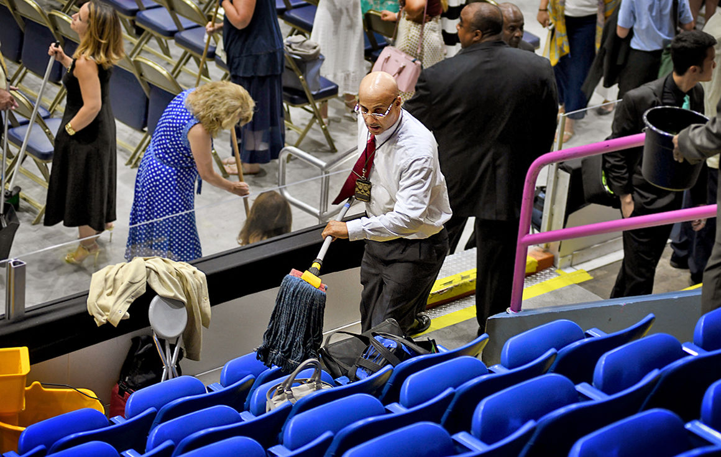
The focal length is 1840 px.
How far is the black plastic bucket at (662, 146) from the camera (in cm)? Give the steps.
Opposite edges: (674, 106), (674, 191)
True span ≈ 34.2 cm
Apparent span = 191 − 106 = 85 px
Distance = focal length × true span ÷ apparent span = 1840 × 34.2 ÷ 85 = 740.3 cm
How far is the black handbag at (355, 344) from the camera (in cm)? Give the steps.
Opposite edges: (332, 377), (393, 320)
True span ≈ 34.7 cm
Apparent span = √((393 − 332)² + (377 − 320)²) = 83 px
Distance = focal length × true span ÷ apparent span = 1840 × 34.7 ÷ 83 = 769.3 cm
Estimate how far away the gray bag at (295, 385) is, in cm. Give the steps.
Opposite edges: (265, 411), (328, 383)
True span ≈ 25.3 cm
Apparent span = √((328 − 265)² + (411 − 383)²) = 69 px
Distance = focal length × true span ÷ apparent span = 1840 × 25.3 ÷ 69 = 674.7 cm
